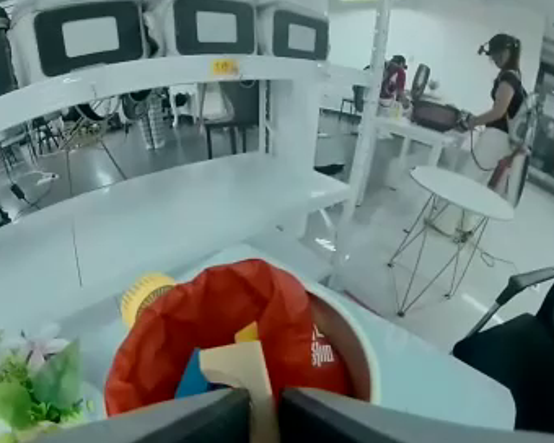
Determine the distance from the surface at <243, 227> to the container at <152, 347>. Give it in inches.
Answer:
20.4
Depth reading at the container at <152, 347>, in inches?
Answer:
6.2
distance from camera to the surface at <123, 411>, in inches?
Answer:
3.9
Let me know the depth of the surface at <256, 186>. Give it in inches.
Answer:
35.4
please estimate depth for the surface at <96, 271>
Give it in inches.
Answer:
18.5
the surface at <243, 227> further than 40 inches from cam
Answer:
No
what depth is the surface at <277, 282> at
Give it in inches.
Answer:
7.5
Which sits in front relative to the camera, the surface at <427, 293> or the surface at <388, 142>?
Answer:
surface at <427, 293>
